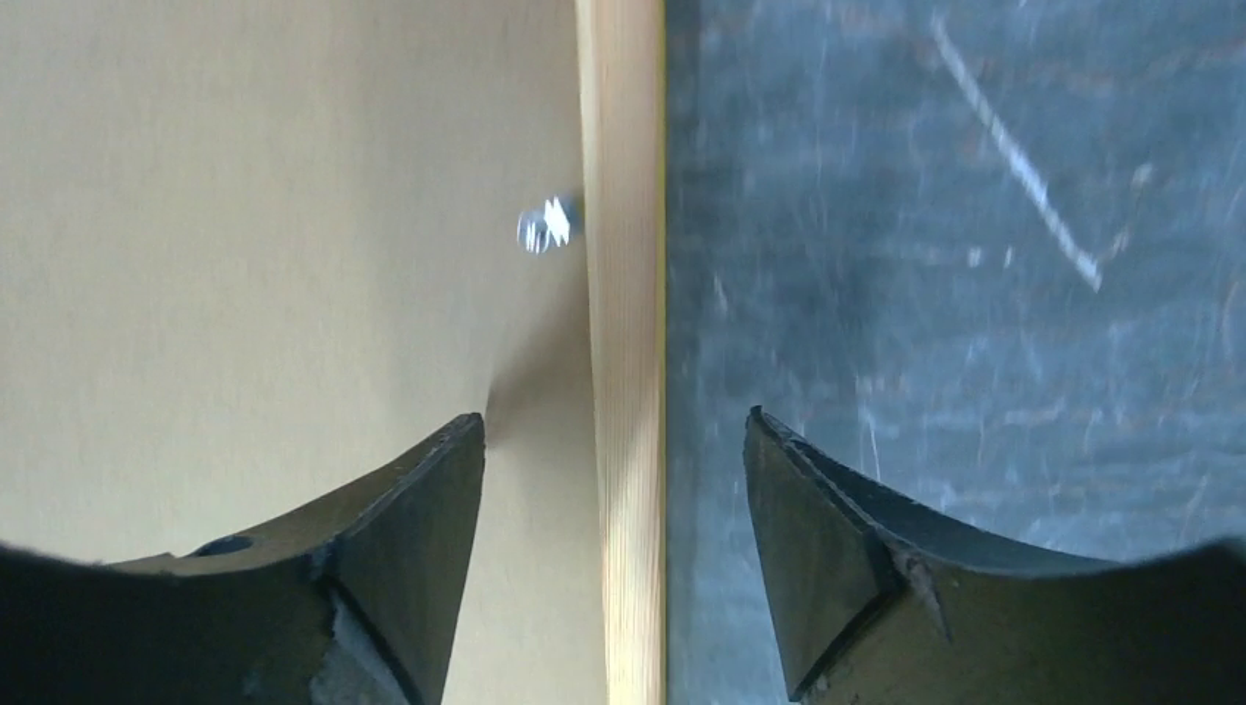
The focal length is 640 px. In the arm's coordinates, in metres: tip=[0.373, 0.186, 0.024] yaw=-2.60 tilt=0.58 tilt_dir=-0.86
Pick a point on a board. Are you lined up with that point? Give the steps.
Board: pixel (266, 221)
Where the gripper would land: (617, 411)
Gap right in the image ≈ -0.088 m
Gap up in the image ≈ 0.046 m
Image right, in the arm's axes = (cos(yaw), sin(yaw)) = (cos(-2.60), sin(-2.60)) = (-0.857, -0.516)
Image up, in the arm's axes = (-sin(yaw), cos(yaw)) = (0.516, -0.857)
Move = gap right × image right + gap up × image up = -0.088 × (-0.857, -0.516) + 0.046 × (0.516, -0.857) = (0.099, 0.006) m
New position = tip + move = (0.373, 0.186) + (0.099, 0.006) = (0.472, 0.192) m
Distance to move = √(0.099² + 0.006²) = 0.099 m
Lined up (within 0.02 m)? 0.099 ≥ 0.02, so no
